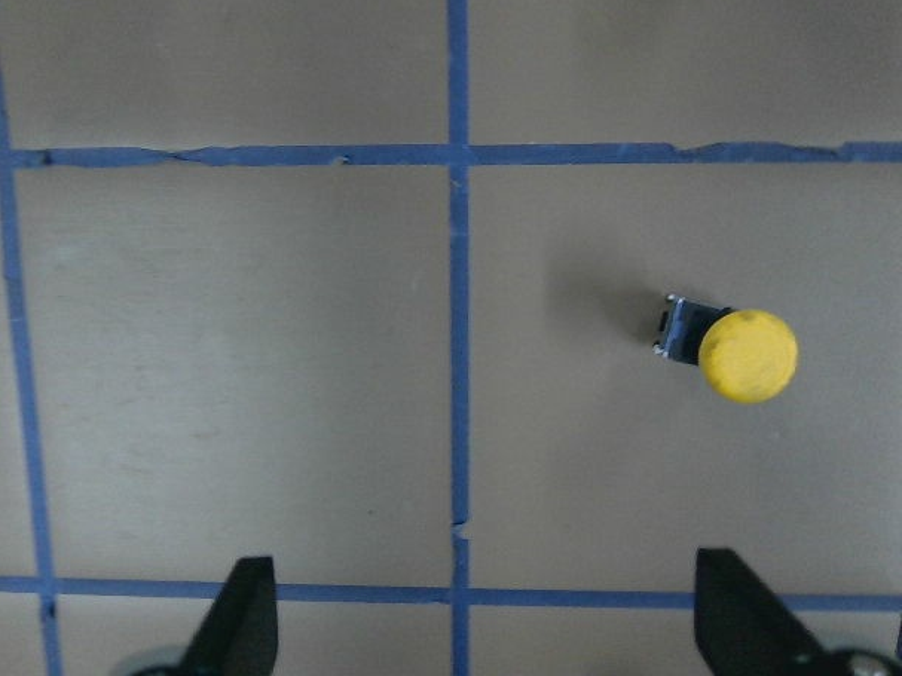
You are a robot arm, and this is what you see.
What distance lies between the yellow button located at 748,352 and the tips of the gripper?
Close to 6.8 in.
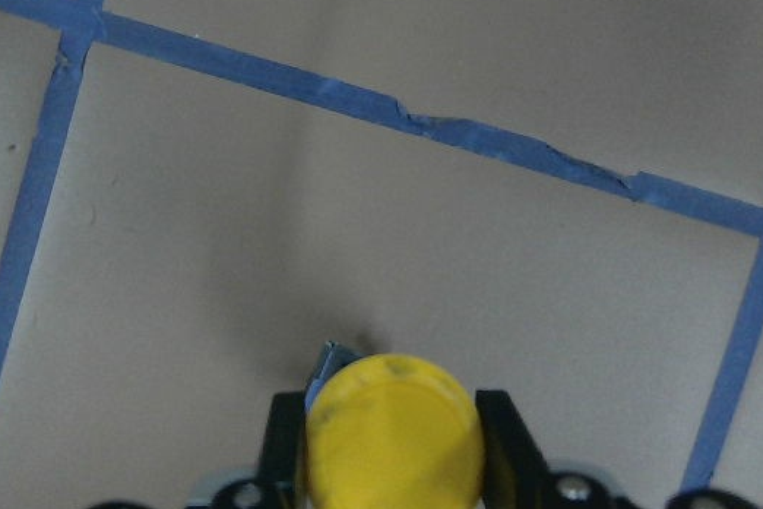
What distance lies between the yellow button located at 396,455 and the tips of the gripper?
Close to 0.5 in.
